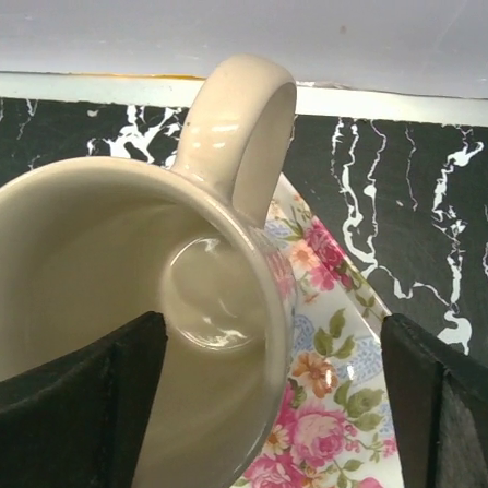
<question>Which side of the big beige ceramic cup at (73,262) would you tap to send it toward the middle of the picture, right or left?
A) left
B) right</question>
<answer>A)</answer>
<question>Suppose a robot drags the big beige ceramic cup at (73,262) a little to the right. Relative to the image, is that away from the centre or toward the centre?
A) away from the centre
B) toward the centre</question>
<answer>B)</answer>
